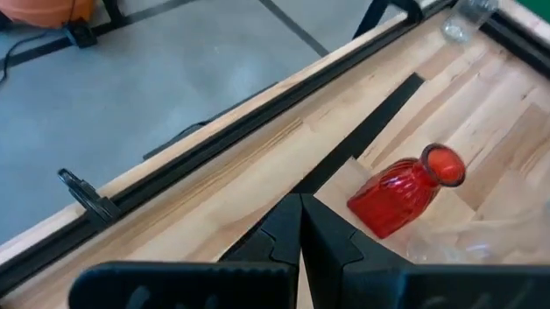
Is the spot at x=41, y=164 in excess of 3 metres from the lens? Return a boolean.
False
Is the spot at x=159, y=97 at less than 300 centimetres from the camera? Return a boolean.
True
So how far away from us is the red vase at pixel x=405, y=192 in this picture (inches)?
Approx. 9.5 inches
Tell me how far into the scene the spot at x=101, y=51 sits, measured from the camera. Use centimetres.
Approx. 145.3 centimetres
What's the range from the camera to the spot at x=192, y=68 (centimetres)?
Approx. 150.0 centimetres
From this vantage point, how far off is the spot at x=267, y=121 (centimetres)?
Approx. 38.9 centimetres
